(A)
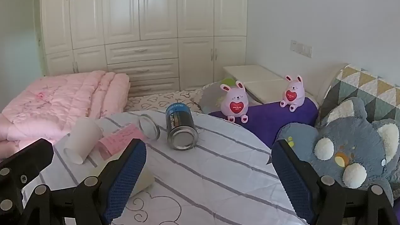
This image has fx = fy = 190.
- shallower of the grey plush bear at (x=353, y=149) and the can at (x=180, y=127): the can
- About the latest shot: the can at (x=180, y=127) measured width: 59 mm
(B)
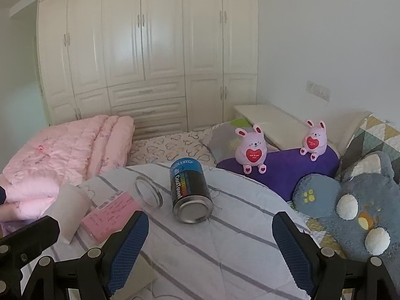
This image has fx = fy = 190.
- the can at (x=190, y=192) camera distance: 281 mm
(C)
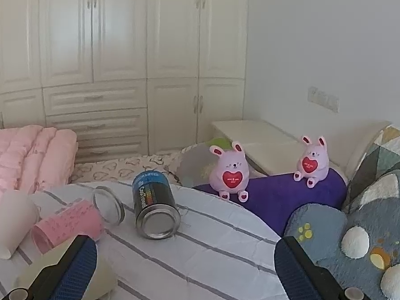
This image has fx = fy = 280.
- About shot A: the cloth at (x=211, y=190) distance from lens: 299 mm
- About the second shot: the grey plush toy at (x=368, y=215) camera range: 452 mm
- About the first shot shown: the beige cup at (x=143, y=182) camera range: 274 mm
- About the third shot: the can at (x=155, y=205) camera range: 374 mm
